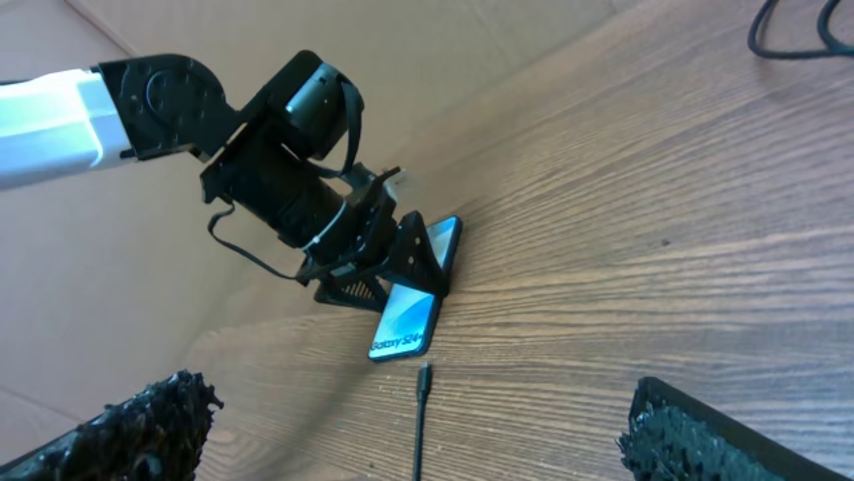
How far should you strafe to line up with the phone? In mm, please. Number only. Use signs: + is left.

+14

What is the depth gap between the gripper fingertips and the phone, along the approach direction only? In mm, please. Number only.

261

